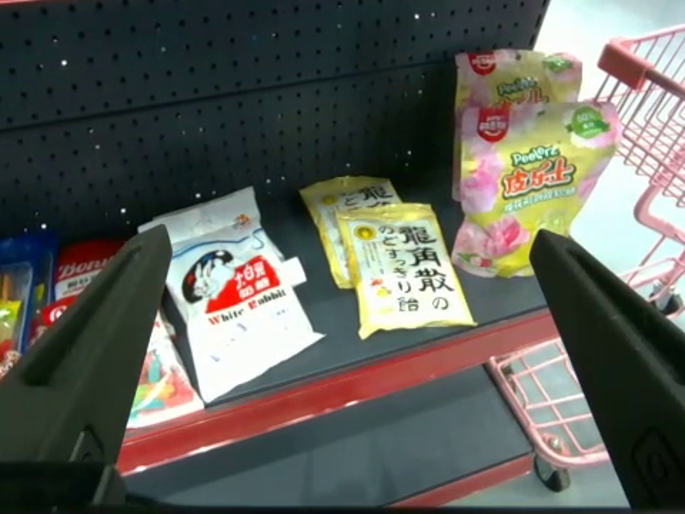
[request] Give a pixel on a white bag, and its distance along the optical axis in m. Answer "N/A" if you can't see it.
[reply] (226, 291), 0.494 meters
